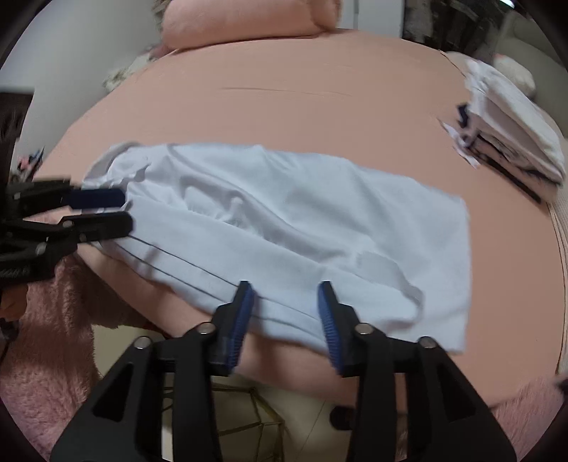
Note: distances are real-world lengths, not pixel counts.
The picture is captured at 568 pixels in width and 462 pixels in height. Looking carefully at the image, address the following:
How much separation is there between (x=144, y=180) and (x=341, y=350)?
21.1 cm

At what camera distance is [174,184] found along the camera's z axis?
0.550 feet

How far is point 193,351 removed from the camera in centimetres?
6.5

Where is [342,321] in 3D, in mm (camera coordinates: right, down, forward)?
(24, 35, 83)

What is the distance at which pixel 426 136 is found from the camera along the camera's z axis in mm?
197

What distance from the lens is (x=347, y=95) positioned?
253 millimetres

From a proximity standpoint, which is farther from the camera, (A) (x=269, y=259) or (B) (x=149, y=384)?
(A) (x=269, y=259)

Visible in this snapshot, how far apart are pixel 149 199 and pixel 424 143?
0.930 feet

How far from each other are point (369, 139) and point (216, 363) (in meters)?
0.222

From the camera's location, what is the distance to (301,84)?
0.923 ft

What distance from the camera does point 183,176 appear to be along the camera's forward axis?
0.163 m

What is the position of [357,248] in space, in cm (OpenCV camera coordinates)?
(4.6, 0.8, 13.0)

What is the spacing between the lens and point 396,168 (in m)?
0.171

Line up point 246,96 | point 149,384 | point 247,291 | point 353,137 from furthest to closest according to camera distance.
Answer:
1. point 246,96
2. point 353,137
3. point 247,291
4. point 149,384

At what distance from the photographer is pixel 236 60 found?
0.430 metres

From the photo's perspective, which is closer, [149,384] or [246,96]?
[149,384]

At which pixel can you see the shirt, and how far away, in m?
(302, 220), 0.142 m

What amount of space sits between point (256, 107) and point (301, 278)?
22.9cm

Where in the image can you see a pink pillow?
[248,17]
